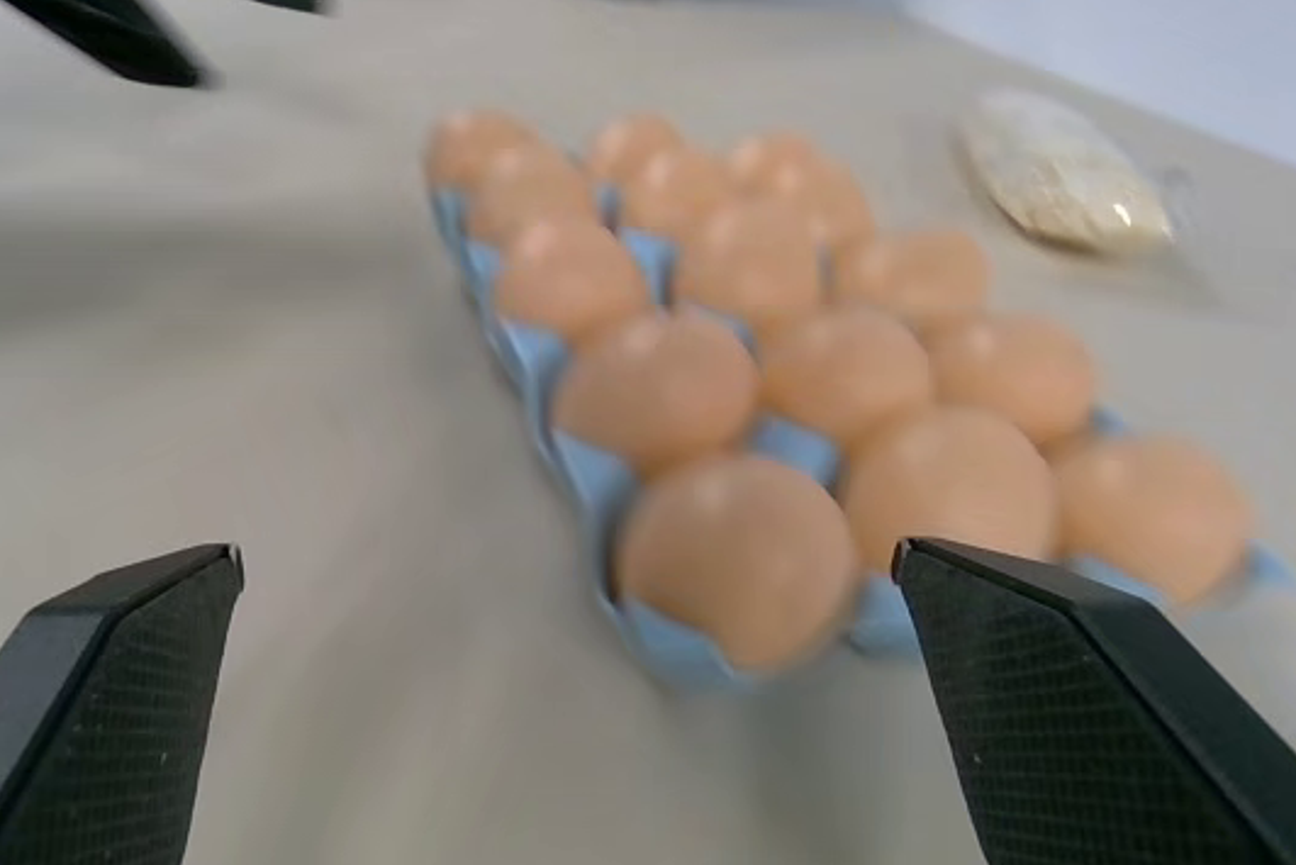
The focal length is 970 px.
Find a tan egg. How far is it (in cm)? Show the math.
Position in the image: (661, 391)
Edges: (558, 429), (752, 357)
Size in pixels = √((752 − 558)² + (429 − 357)²) = 207 px
Actual size ≈ 4.6 cm
Depth = focal length × actual size / size in pixels = 970 × 4.6 / 207 = 21.6 cm
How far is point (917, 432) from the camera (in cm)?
19.5
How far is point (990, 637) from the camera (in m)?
0.085
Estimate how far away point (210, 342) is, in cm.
27.5
